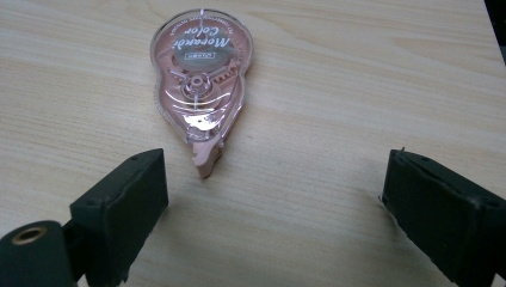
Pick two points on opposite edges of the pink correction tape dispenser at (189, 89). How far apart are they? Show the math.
True size ~ 4.0 cm
Endpoints: (157, 83), (243, 100)
Size in pixels = sqrt((243 - 157)**2 + (100 - 83)**2) = 88 px
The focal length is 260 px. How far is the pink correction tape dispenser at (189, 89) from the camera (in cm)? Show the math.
Depth = focal length * true size / size in pixels = 260 * 4.0 / 88 = 11.8 cm
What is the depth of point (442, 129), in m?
0.121
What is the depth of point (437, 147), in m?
0.116
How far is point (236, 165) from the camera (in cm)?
11.1
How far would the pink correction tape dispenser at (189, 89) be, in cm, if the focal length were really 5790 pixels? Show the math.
Depth = focal length * true size / size in pixels = 5790 * 4.0 / 88 = 263.2 cm
